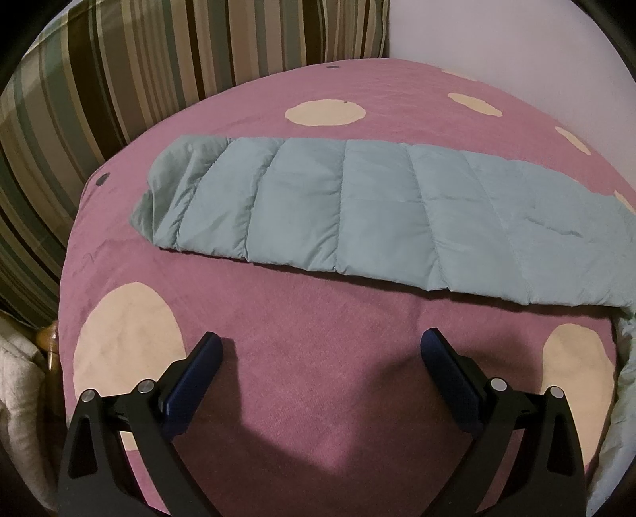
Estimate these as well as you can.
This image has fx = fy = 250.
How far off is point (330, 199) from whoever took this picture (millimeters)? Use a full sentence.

In camera coordinates, point (330, 199) has a depth of 152 millimeters.

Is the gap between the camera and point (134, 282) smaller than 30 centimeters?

Yes

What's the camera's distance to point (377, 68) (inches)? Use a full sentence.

From the viewpoint of this photo, point (377, 68) is 19.1 inches away.

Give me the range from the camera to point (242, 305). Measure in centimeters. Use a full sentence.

The z-distance from the camera to point (242, 305) is 13.1 centimeters.

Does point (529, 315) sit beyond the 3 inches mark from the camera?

Yes

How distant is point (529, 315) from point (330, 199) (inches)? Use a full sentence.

distance from point (330, 199) to point (529, 315) is roughly 6.1 inches

